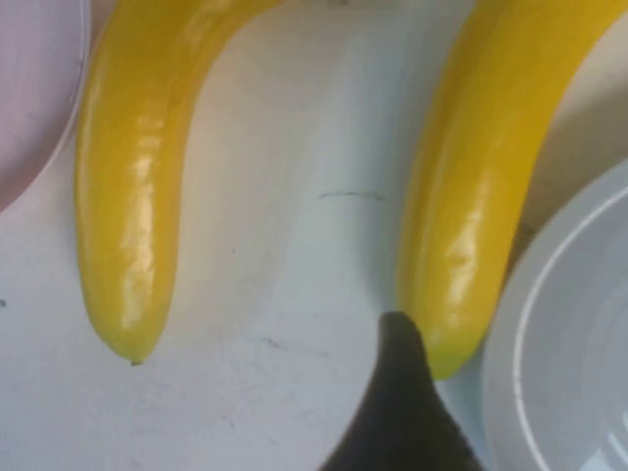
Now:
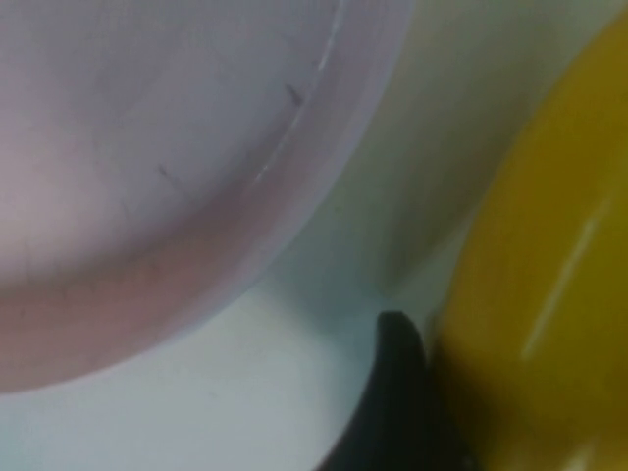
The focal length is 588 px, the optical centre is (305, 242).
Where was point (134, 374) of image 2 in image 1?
[27, 224]
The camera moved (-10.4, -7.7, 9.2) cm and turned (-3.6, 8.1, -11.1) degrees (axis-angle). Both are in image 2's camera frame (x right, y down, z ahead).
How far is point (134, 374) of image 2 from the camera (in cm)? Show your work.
Same point in image 1: (27, 224)
Lens distortion: small
Corrected for the turn = (27, 224) rotated by (3.6, -8.1, 11.1) degrees = (-71, 117)
Disparity in y = 117 − 374 = -257 px
Pixels from centre = 117 − 242 = -125 px
Depth = (focal length × move down − pixels from centre × move ahead) ÷ disparity = (588 × (-7.7) − (-125) × 9.2) ÷ (-257) = (-4527.6 − (-1150)) ÷ (-257) = -3377.6 ÷ (-257) = 13.1 cm
